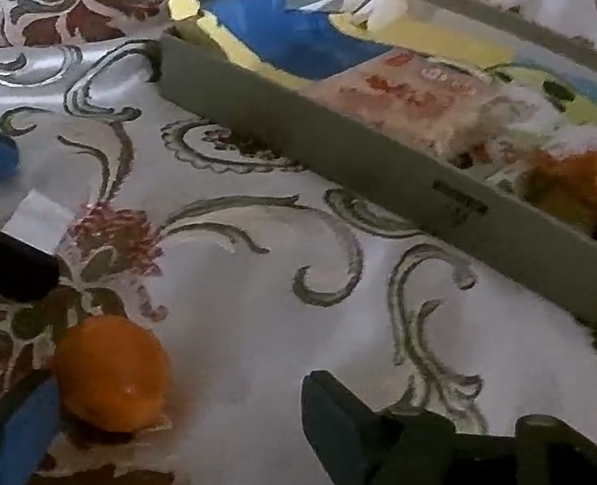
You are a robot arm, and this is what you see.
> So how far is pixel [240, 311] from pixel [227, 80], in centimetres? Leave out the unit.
12.8
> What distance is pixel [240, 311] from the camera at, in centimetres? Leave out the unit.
19.6
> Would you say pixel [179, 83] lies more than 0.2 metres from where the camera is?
Yes
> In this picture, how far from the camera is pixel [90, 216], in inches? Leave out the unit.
8.4
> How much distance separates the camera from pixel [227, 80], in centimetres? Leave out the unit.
27.9
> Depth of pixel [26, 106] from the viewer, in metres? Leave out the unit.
0.251
